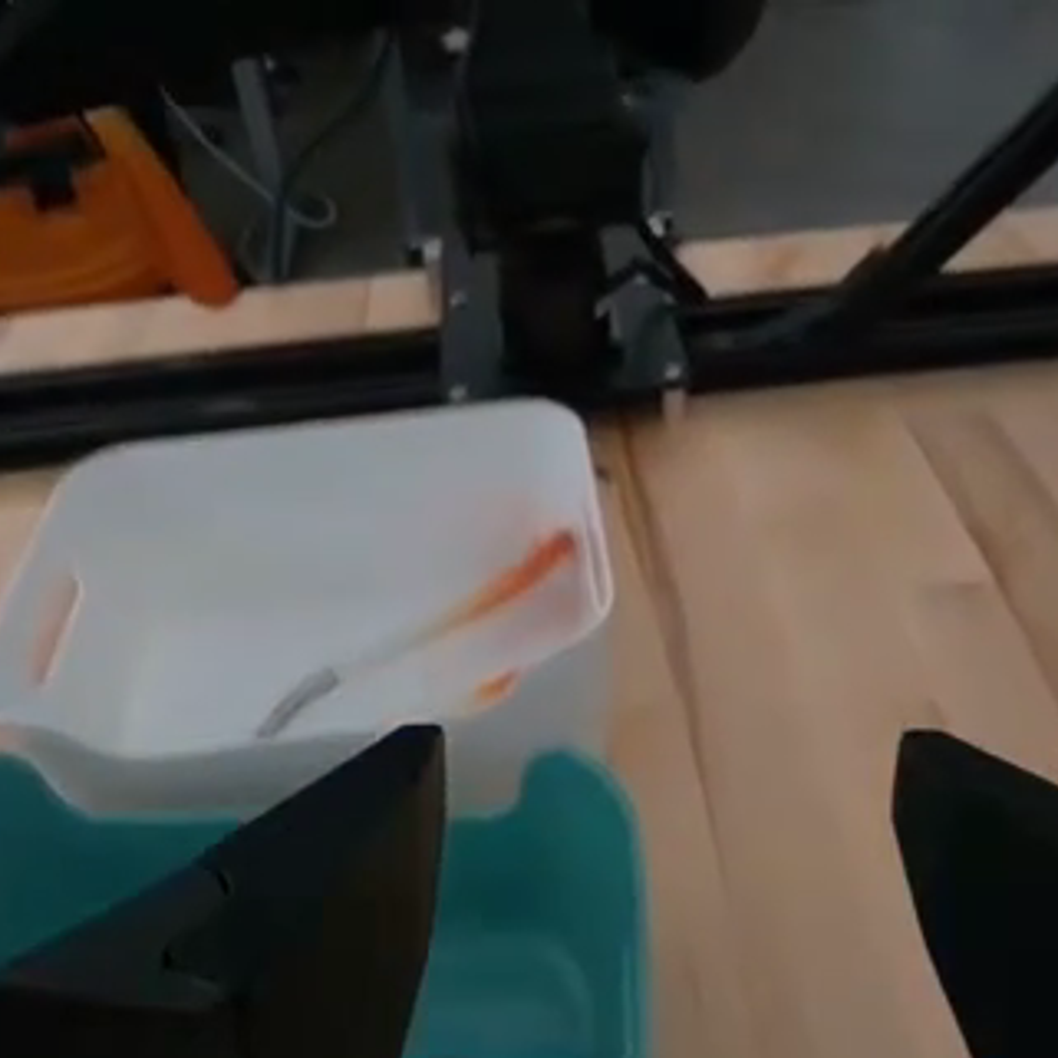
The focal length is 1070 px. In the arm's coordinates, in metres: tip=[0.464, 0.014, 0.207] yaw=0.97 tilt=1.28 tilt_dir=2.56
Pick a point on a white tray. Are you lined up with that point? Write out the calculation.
White tray: at (318, 578)
Where the gripper would land if it went straight down: below the image
Gap right in the image ≈ -0.135 m
Gap up in the image ≈ 0.273 m
Image right, in the arm's axes = (cos(yaw), sin(yaw)) = (cos(0.97), sin(0.97)) = (0.565, 0.825)
Image up, in the arm's axes = (-sin(yaw), cos(yaw)) = (-0.825, 0.565)
Move = gap right × image right + gap up × image up = -0.135 × (0.565, 0.825) + 0.273 × (-0.825, 0.565) = (-0.301, 0.043) m
New position = tip + move = (0.464, 0.014) + (-0.301, 0.043) = (0.163, 0.057) m
Distance to move = √((-0.301)² + 0.043²) = 0.304 m
Lined up (within 0.02 m)? 0.304 ≥ 0.02, so no
